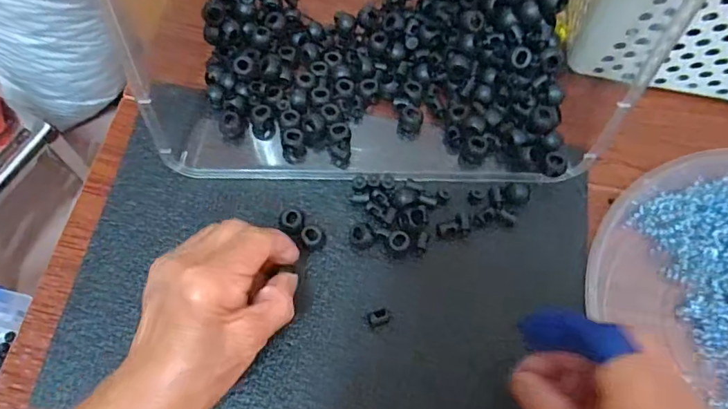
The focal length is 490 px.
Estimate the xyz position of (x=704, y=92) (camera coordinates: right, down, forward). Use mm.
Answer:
(256, -83, 411)

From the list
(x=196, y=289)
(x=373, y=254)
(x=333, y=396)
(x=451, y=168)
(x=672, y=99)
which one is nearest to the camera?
(x=196, y=289)

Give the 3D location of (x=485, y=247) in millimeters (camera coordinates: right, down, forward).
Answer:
(82, 31, 348)

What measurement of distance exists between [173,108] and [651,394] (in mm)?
345

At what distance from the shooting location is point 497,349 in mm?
328

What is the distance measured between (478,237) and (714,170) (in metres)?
0.17

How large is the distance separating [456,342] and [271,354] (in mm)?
122

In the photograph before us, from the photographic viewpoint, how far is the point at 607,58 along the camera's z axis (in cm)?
38.4

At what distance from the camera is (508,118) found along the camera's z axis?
37.4 cm

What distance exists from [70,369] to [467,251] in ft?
0.89

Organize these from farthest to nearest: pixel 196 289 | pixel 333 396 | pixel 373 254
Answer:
pixel 373 254, pixel 333 396, pixel 196 289

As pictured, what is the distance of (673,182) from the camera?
1.212 ft

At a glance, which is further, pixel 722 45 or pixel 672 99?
pixel 672 99

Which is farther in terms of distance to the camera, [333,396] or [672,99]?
[672,99]

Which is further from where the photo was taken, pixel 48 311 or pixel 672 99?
pixel 672 99

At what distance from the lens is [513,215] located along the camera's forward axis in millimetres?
350

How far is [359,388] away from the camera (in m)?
0.30

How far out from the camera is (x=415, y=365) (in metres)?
0.32

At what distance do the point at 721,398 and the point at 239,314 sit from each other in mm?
302

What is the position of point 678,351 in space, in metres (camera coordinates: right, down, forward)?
(0.201, 0.096, 0.334)

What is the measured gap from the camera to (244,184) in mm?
352

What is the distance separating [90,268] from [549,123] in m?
0.33

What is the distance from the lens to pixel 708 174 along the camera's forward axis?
0.37 metres
